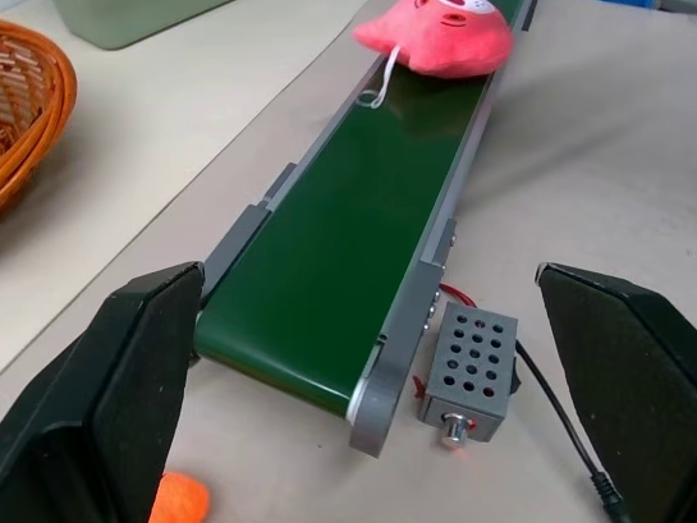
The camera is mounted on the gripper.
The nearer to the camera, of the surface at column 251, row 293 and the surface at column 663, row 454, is the surface at column 663, row 454.
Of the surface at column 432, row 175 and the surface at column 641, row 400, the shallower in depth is the surface at column 641, row 400.
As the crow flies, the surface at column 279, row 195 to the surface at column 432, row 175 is 92 mm.
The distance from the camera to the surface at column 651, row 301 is 76 mm.
